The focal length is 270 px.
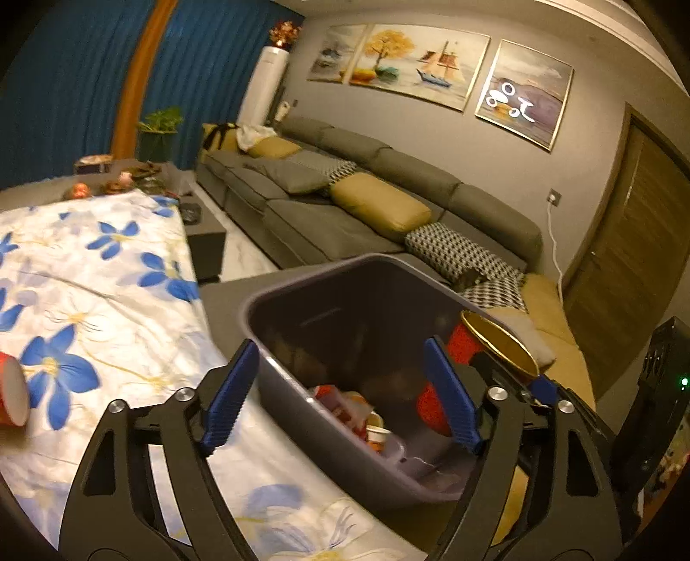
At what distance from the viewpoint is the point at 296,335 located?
0.28 m

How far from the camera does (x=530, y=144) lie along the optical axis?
4.067 feet

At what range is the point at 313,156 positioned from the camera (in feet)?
6.32

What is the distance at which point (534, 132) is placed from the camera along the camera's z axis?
1.19 metres

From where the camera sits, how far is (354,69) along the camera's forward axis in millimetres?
1965

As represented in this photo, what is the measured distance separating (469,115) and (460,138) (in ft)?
0.67

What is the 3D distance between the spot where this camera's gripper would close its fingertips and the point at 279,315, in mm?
126

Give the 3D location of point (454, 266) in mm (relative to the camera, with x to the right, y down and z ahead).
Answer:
(543, -39, 1196)

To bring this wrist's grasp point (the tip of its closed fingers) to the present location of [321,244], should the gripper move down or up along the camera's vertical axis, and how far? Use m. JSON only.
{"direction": "up", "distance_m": 0.172}

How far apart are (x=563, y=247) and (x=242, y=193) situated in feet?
6.94

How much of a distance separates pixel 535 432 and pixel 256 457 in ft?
0.55

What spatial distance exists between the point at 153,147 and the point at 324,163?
49.27 inches

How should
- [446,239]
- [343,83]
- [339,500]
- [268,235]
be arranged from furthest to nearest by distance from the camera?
[343,83] > [268,235] > [446,239] > [339,500]

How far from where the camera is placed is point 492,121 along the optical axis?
1370mm

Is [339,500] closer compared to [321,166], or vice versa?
[339,500]

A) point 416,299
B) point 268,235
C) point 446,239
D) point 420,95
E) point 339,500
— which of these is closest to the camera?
point 339,500

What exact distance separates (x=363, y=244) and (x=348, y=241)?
9.8cm

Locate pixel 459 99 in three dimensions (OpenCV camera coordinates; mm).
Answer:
(857, -1280, 1468)

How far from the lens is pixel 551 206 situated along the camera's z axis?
1.24 m

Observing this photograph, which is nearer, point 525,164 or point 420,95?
point 525,164

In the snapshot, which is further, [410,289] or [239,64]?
[239,64]

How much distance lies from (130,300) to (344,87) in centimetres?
264.7

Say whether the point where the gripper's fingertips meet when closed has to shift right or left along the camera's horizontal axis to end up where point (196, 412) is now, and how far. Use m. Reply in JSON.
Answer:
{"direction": "left", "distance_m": 0.046}

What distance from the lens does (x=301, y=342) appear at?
287 mm

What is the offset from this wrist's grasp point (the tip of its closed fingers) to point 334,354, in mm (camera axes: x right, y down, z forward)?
(-11, 77, 227)

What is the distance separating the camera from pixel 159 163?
879 millimetres

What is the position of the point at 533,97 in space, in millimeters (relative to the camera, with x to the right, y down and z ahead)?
(1293, -1203, 1111)
